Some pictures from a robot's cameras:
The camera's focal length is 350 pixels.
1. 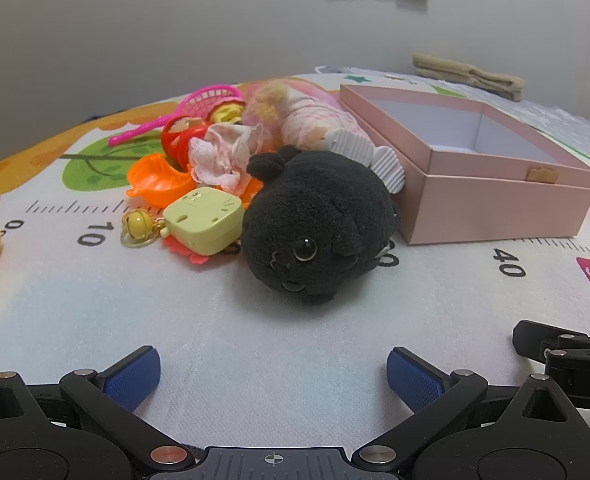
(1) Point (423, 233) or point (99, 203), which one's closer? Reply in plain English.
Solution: Point (423, 233) sits closer.
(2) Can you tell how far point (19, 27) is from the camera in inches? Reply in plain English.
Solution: Maybe 34.4 inches.
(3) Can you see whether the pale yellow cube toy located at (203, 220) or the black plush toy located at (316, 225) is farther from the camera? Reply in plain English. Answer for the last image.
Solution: That would be the pale yellow cube toy.
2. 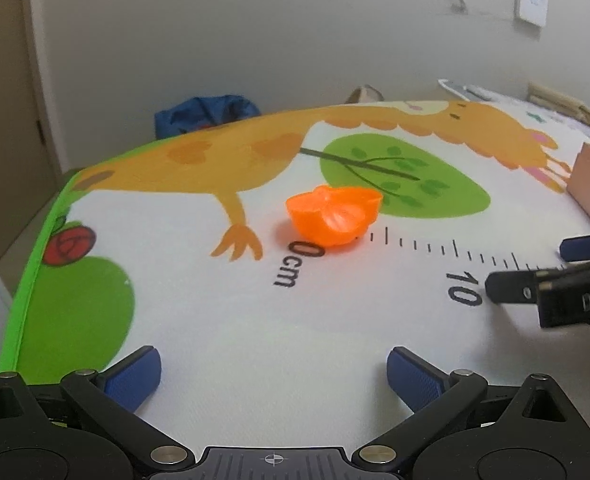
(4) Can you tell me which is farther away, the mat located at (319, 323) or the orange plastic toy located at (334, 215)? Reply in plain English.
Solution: It would be the orange plastic toy.
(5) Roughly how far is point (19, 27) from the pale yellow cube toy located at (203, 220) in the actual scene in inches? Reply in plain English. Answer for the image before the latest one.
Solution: I get 58.1 inches.
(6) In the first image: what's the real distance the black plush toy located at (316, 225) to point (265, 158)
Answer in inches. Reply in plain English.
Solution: My estimate is 1.6 inches.
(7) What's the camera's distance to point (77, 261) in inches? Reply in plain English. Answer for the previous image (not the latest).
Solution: It's about 7.8 inches away.
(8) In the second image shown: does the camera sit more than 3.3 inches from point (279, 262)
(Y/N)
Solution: Y.
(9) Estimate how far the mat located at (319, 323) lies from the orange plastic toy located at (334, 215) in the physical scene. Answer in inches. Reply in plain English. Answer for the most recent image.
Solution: Looks like 2.6 inches.
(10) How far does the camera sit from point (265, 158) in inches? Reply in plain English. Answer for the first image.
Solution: Maybe 6.3 inches.
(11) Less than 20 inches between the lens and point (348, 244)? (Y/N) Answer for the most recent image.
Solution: Y.
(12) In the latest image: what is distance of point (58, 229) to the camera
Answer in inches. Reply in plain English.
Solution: Somewhere near 8.3 inches.
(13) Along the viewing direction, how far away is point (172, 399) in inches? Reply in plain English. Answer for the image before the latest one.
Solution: Roughly 5.1 inches.
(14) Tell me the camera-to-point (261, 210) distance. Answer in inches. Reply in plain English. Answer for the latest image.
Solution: It's about 9.6 inches away.
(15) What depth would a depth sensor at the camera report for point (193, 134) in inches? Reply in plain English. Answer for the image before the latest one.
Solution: Roughly 10.3 inches from the viewpoint.
